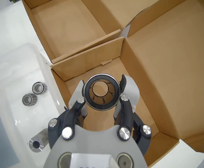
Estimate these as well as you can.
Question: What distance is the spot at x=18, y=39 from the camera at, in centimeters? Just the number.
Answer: 24.8

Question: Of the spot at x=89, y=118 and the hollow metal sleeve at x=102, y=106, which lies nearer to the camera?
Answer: hollow metal sleeve at x=102, y=106

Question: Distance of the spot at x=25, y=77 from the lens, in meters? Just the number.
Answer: 0.229

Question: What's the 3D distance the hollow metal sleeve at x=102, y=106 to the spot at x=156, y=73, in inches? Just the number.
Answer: 6.0

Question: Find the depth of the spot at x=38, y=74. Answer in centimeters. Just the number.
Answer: 23.3

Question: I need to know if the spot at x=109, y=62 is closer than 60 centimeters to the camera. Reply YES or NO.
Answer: YES

